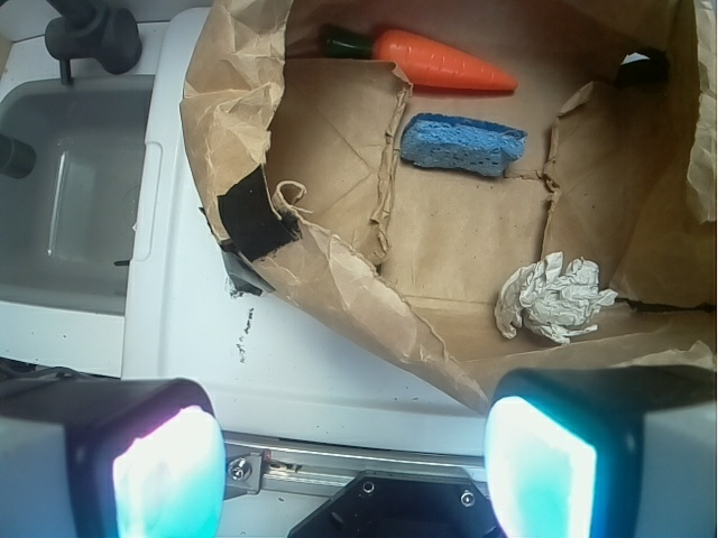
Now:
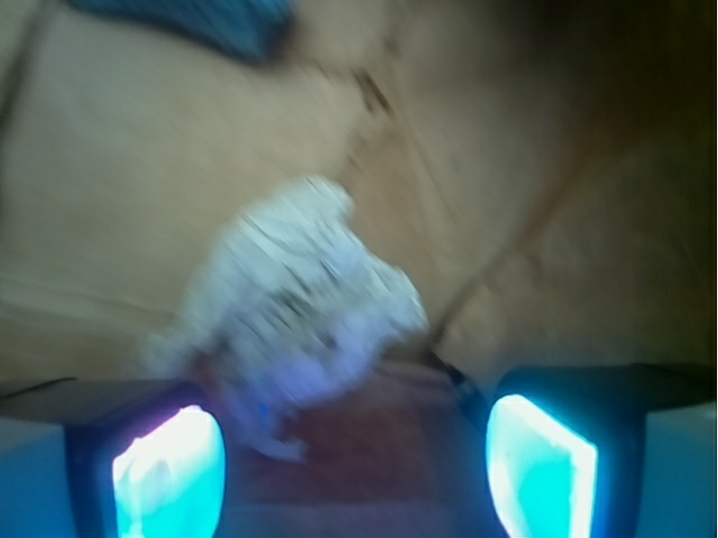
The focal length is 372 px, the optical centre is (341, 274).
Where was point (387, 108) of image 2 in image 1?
[556, 188]
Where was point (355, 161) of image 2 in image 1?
[546, 214]
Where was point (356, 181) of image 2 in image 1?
[549, 223]
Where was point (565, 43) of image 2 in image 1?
[632, 142]
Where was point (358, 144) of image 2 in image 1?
[546, 206]
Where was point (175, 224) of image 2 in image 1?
[469, 256]
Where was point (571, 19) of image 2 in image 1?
[632, 131]
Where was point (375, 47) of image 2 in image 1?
[544, 163]
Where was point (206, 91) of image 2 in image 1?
[474, 196]
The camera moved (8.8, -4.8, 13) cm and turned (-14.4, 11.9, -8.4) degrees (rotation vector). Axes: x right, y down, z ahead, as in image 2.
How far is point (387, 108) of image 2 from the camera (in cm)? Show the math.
In image 1: (556, 188)
Lens distortion: too large to triangulate
Depth by eye ≈ 11.1 cm
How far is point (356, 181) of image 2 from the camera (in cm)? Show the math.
In image 1: (549, 223)
Lens distortion: small
Without the rotation = (549, 223) rotated by (14.4, -11.9, 8.4) degrees = (477, 157)
Shift in x = 477 − 356 = 121 px
Pixels from centre = 477 − 341 = 136 px
Depth = (focal length × move right − pixels from centre × move ahead) ÷ shift = (372 × 8.8 − 136 × 13) ÷ 121 = (3273.6 − 1768) ÷ 121 = 1505.6 ÷ 121 = 12.4 cm
